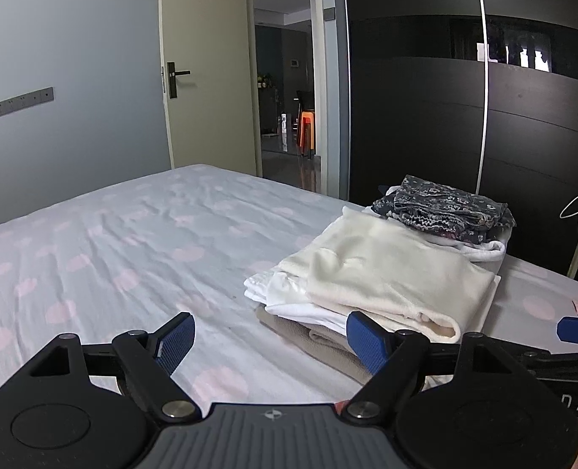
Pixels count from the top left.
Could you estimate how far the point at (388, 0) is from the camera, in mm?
about 1331 mm

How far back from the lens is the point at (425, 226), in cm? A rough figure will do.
about 49 cm

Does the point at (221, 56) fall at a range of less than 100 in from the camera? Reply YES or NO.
YES

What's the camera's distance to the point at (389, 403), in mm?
about 62 mm

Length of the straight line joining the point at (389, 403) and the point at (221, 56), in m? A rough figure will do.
about 2.40 m

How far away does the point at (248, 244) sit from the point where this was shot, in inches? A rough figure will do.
about 26 in

